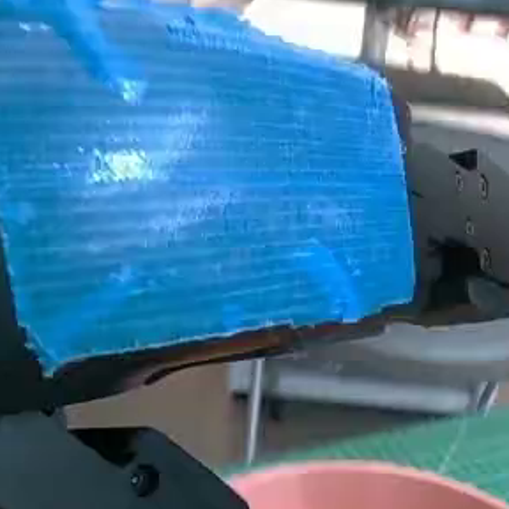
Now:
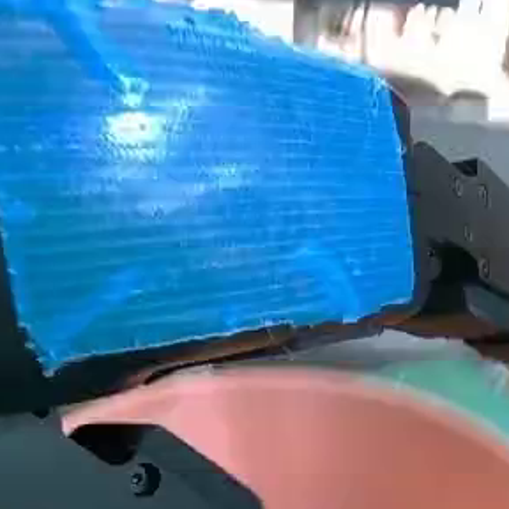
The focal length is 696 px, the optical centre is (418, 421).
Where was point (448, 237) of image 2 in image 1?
on the gripper
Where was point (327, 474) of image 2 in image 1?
out of view
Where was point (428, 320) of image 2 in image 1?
on the gripper
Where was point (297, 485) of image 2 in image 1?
out of view
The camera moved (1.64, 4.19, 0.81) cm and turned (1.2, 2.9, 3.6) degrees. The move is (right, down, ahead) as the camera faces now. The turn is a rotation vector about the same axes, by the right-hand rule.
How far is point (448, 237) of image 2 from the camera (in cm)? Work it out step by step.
Same point in image 1: it moves with the camera, so can't triangulate
Depth by eye ≈ 8.6 cm
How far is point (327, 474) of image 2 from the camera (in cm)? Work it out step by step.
Same point in image 1: out of view, so can't triangulate
Depth by eye ≈ 28.6 cm
